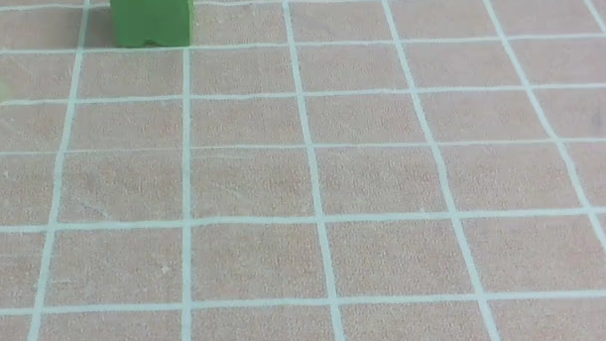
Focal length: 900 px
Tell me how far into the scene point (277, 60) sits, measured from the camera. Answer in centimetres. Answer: 41.6
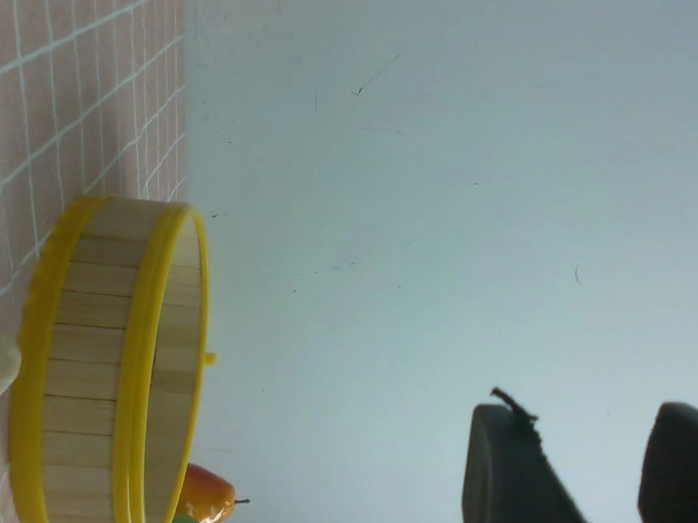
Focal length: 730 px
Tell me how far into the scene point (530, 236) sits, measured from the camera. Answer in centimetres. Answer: 79.7
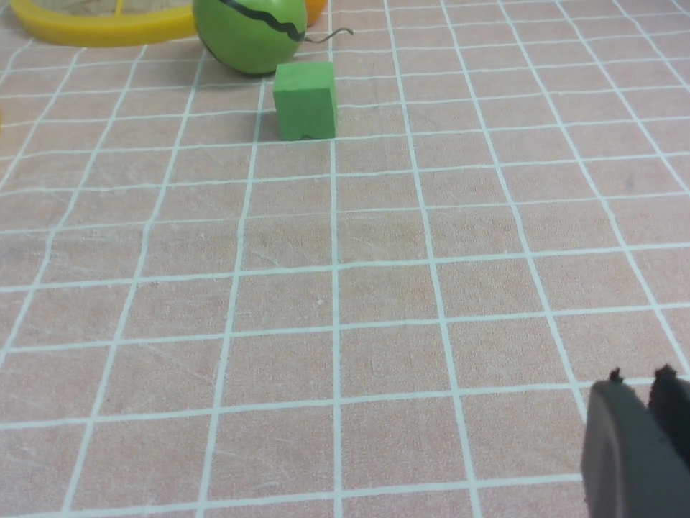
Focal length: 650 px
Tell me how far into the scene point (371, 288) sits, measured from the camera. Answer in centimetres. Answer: 31.8
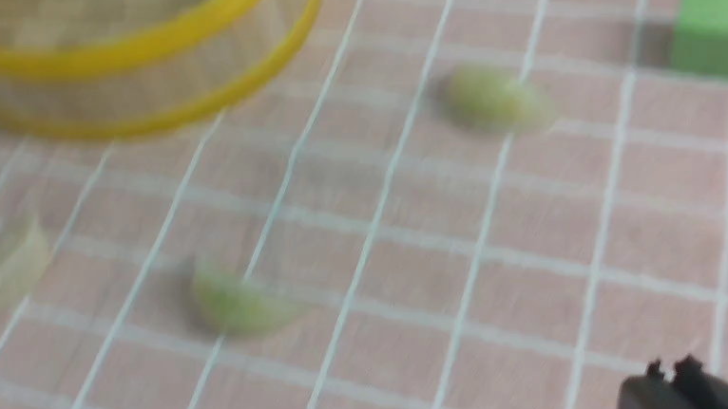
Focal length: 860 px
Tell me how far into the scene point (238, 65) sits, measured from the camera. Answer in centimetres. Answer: 43.6
